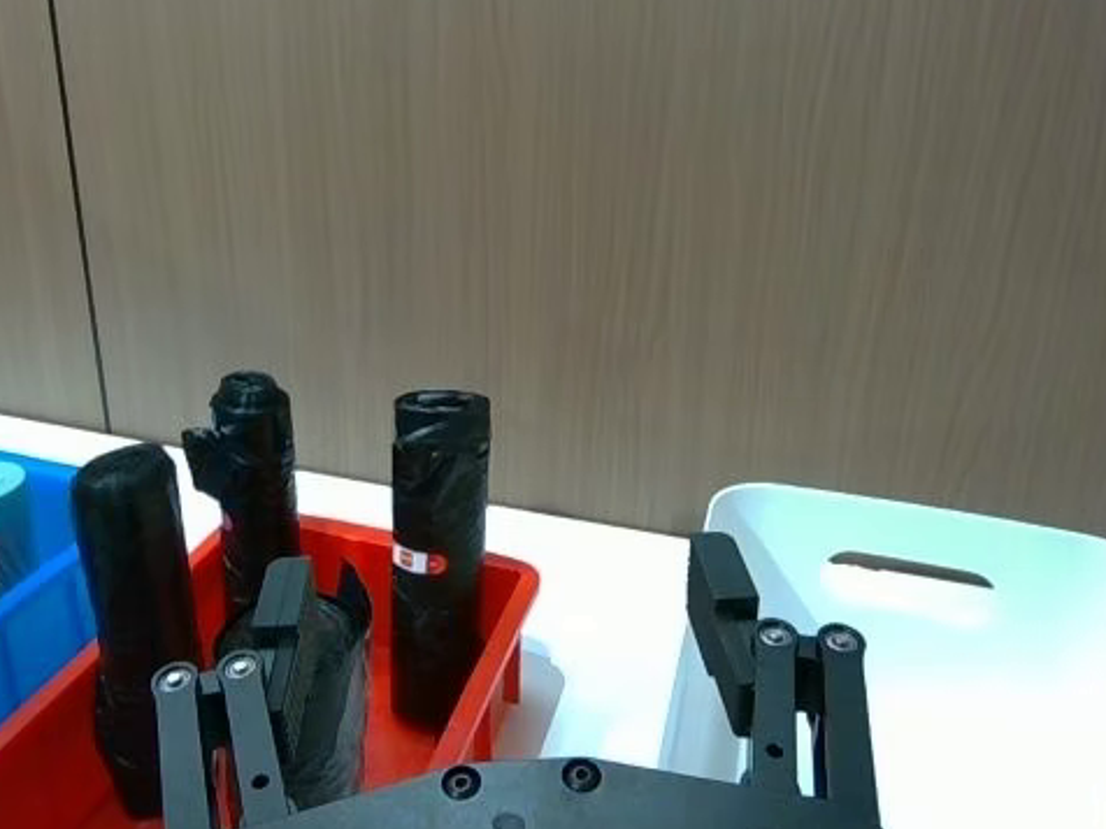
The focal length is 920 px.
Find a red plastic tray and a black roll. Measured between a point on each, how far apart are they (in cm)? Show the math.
Red plastic tray: at (33, 783), depth ≈ 36.2 cm
Black roll: at (442, 447), depth ≈ 41.0 cm
Difference in the image plane ≈ 20.5 cm
Depth difference = 41.0 - 36.2 = 4.8 cm
Distance = √(difference in the image plane² + depth difference²) = √(20.5² + 4.8²) = 21.1 cm
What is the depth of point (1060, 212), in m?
0.484
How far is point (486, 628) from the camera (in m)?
0.459
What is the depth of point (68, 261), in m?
0.703
